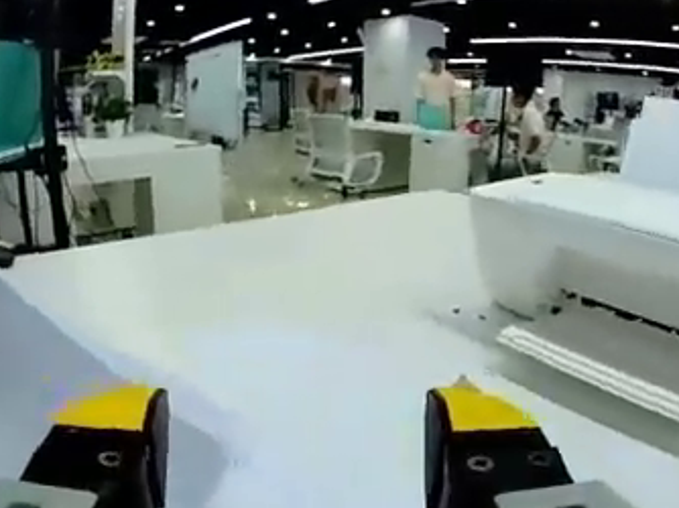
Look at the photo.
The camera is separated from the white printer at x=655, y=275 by 31.9cm.
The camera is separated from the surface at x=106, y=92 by 288.2cm.
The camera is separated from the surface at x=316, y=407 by 32.7cm.
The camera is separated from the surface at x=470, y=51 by 519.1cm.
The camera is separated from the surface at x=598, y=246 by 33.1cm.
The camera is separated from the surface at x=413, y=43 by 493.5cm.
